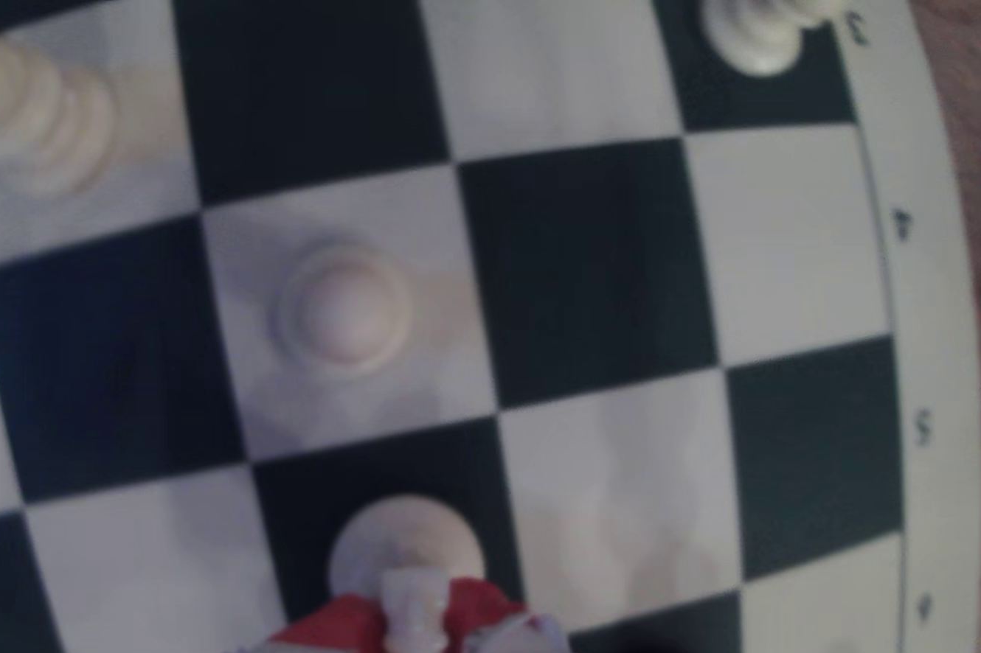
the white pawn at (344, 302) - width: 1.7 centimetres.
the white pawn at (344, 302) depth (from camera): 11.7 centimetres.
